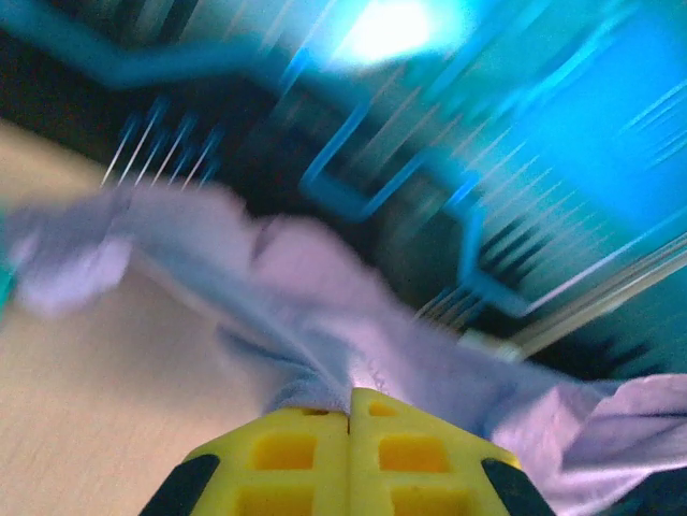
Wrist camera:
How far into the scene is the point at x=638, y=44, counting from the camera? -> That's 52.9 centimeters.
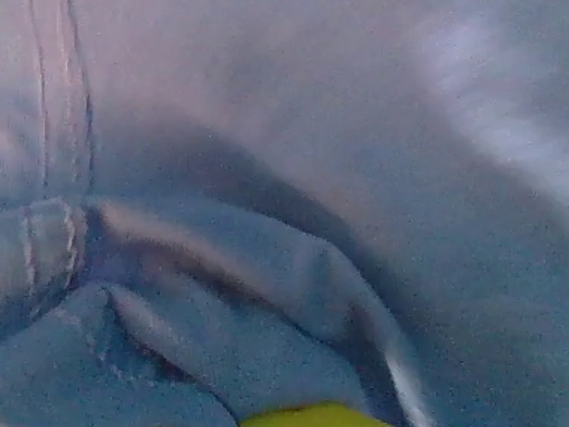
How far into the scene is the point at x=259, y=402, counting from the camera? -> That's 8.0 centimeters.
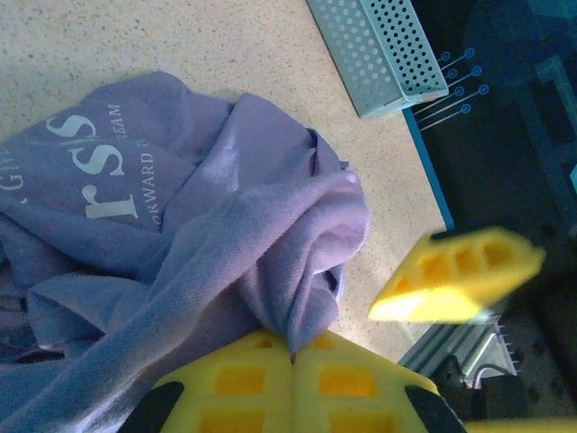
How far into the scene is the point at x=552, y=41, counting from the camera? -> That's 56.1 centimeters.
